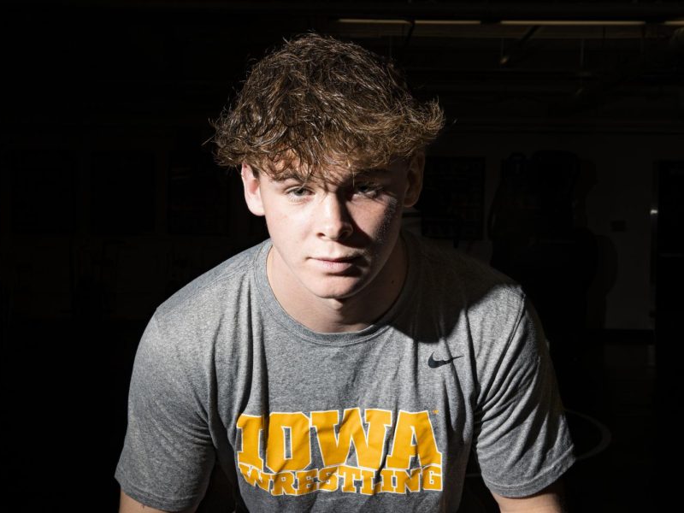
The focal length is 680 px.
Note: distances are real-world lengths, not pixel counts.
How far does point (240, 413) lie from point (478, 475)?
6.80ft

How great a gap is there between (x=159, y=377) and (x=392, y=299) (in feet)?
1.16

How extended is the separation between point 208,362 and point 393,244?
1.03ft

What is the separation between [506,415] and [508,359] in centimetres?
9

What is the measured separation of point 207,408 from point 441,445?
1.14ft

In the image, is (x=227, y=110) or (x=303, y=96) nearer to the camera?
(x=303, y=96)

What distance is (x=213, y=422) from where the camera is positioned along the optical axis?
1.01m

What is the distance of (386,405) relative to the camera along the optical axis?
0.99m

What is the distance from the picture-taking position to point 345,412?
3.27 feet

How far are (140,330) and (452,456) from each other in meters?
5.95

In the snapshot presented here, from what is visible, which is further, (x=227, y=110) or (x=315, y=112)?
(x=227, y=110)

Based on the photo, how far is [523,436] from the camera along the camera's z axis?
1009 mm

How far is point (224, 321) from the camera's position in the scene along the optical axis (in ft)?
3.24

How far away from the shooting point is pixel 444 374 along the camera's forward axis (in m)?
0.99

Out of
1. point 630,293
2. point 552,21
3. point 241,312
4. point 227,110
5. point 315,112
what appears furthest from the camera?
point 630,293

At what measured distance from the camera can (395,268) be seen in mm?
998

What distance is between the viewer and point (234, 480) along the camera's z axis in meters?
1.13

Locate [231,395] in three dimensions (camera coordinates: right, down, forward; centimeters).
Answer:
(-16, 20, 100)

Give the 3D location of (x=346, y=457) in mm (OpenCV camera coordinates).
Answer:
(7, 299, 1010)

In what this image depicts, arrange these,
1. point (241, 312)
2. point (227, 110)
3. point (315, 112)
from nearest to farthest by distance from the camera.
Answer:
point (315, 112) → point (241, 312) → point (227, 110)

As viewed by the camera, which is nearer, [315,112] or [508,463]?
[315,112]

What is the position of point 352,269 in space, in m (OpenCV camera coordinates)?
(0.01, 0.02, 0.86)

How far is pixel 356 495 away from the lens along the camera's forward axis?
102cm
